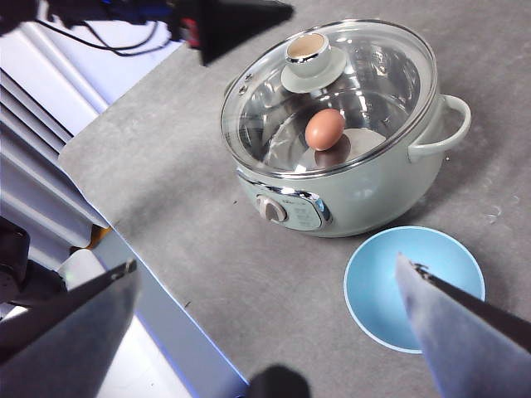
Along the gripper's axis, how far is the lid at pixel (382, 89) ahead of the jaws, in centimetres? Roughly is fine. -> Around 36 centimetres to go.
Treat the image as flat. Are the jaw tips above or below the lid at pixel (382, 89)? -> The jaw tips appear below the lid at pixel (382, 89) in the image.
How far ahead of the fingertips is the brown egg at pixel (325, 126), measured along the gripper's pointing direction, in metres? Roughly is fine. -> About 0.33 metres, forward only.
